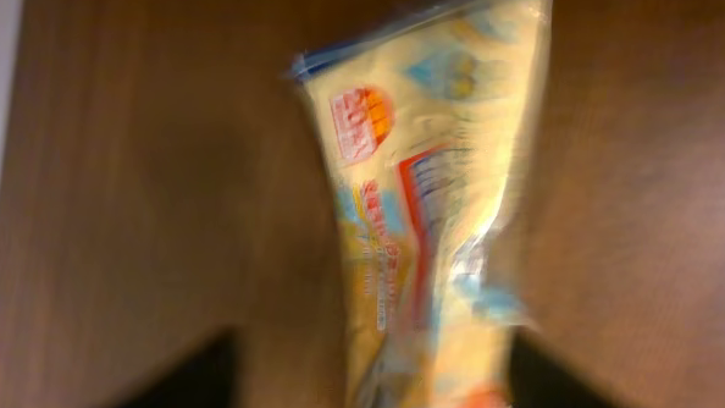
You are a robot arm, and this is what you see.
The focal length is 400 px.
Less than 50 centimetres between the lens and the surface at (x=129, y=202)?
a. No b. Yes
b
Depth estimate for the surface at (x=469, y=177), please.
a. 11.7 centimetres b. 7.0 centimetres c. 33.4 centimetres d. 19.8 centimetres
d
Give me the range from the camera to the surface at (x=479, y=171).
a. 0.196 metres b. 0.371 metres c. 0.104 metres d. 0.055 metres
a
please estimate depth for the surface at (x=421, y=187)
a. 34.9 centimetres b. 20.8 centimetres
b
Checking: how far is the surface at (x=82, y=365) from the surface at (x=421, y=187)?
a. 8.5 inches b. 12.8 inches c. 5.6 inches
b
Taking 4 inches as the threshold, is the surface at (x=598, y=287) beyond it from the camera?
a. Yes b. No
a
